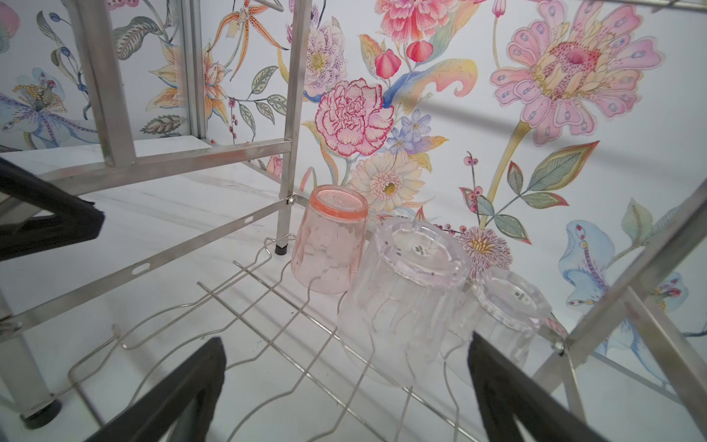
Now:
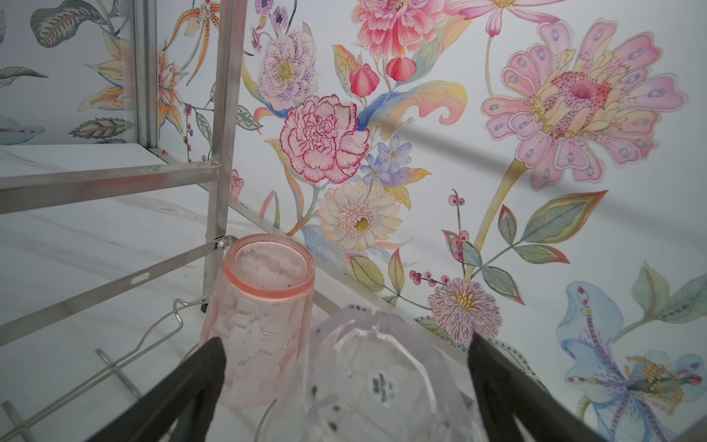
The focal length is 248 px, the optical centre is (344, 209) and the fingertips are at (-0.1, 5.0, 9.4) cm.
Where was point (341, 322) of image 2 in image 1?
[392, 223]
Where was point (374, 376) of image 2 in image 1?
[415, 246]
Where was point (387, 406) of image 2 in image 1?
[424, 256]
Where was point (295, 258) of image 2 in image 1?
[352, 199]
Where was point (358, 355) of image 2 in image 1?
[404, 239]
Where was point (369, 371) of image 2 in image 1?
[412, 244]
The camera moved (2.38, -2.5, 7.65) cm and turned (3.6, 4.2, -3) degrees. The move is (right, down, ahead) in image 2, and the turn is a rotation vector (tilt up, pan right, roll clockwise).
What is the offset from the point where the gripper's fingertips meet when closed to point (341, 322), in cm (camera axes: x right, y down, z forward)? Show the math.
Match in image 1: (392, 223)
Lens distortion: small
Without the rotation = (392, 223) rotated by (-3.6, -4.2, 3) degrees = (372, 240)
Disparity in y = 240 − 322 = -82 px
Pixels from centre = 240 − 209 = 31 px
Depth = (focal length × move down − pixels from centre × move ahead) ÷ disparity = (248 × (-2.5) − 31 × 7.65) ÷ (-82) = (-620 − 237.15) ÷ (-82) = -857.15 ÷ (-82) = 10.5 cm
Right of the camera ≈ -0.1 cm
Down from the camera ≈ 4.5 cm
Offset = (right, down, depth) − fingertips = (-0.1, 4.5, 10.5) − (-0.1, 5.0, 9.4) = (0.0, -0.5, 1.1) cm
Would the fingertips close on that exact spot? maybe
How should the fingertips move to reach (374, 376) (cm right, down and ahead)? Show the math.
Match in image 1: (415, 246)
Lens distortion: small
Without the rotation = (415, 246) rotated by (-3.6, -4.2, 3) degrees = (394, 264)
Disparity in y = 264 − 376 = -112 px
Pixels from centre = 264 − 209 = 55 px
Depth = (focal length × move down − pixels from centre × move ahead) ÷ disparity = (248 × (-2.5) − 55 × 7.65) ÷ (-112) = (-620 − 420.75) ÷ (-112) = -1040.75 ÷ (-112) = 9.3 cm
Right of the camera ≈ 1.1 cm
Down from the camera ≈ 5.9 cm
Offset = (right, down, depth) − fingertips = (1.1, 5.9, 9.3) − (-0.1, 5.0, 9.4) = (1.2, 0.9, -0.1) cm
Would the fingertips close on that exact spot? yes
